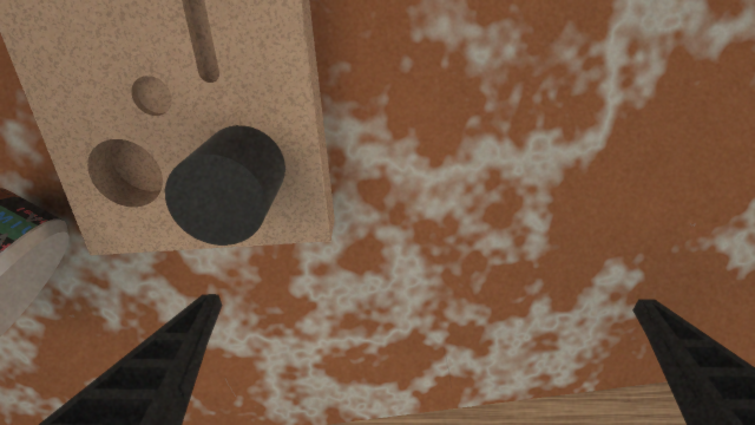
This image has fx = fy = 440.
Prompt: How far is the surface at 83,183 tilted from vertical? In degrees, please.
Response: Approximately 90°.

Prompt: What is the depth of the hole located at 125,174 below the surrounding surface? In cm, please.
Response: Approximately 2cm.

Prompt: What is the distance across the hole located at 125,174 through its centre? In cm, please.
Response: Approximately 3cm.

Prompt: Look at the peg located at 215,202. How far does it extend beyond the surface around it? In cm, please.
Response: Approximately 4cm.

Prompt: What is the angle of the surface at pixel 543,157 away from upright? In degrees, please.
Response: Approximately 90°.

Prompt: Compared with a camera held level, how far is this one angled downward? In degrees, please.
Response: Approximately 64°.

